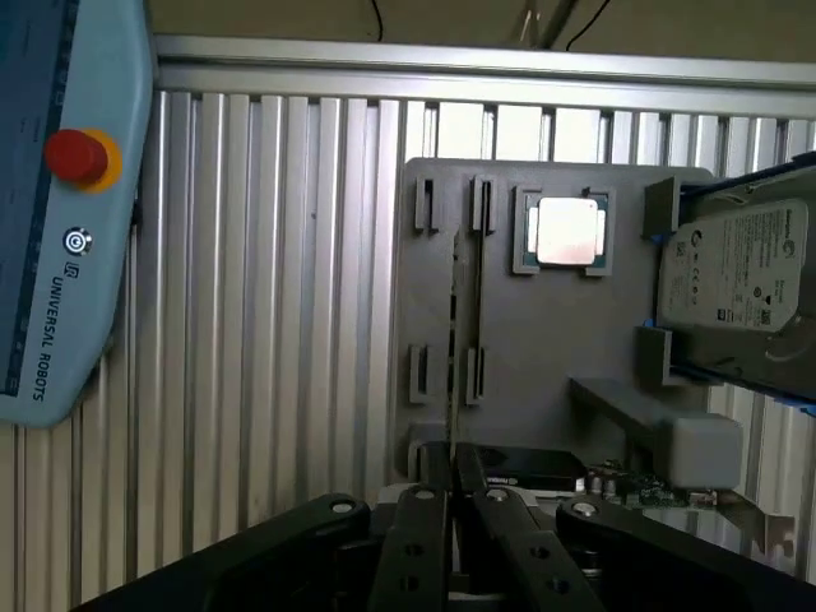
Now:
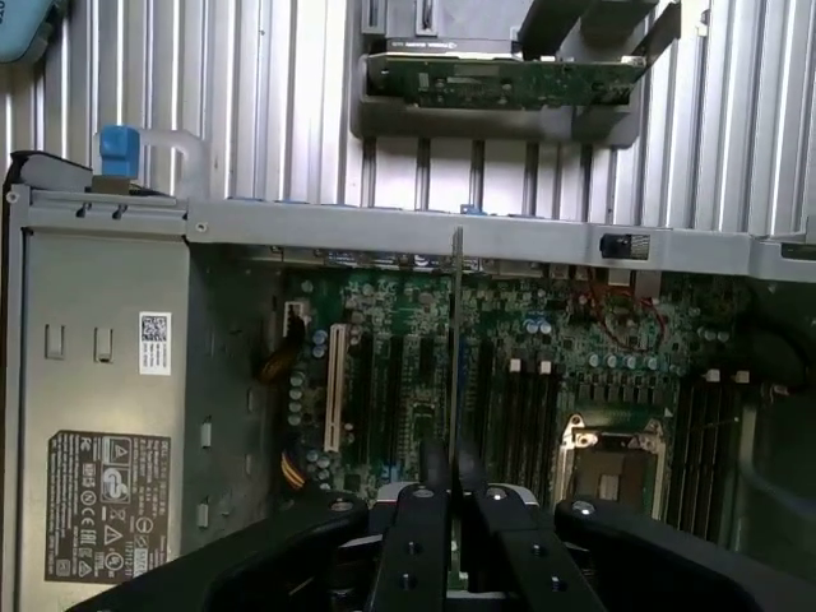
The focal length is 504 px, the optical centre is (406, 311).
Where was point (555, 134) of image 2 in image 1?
hidden
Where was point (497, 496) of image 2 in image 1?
on the gripper
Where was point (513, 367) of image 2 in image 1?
out of view
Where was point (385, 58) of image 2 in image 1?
hidden
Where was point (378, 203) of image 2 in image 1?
hidden
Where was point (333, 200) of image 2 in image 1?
hidden
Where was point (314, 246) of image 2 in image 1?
out of view
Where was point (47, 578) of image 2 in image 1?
out of view
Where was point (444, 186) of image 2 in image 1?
hidden
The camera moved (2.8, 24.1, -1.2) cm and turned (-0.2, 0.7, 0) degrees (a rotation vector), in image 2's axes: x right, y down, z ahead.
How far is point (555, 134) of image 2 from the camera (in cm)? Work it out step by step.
Same point in image 1: hidden, so can't triangulate
Estimated depth ~ 36.1 cm
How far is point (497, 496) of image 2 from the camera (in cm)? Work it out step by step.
Same point in image 1: it moves with the camera, so can't triangulate
Estimated depth ~ 10.9 cm
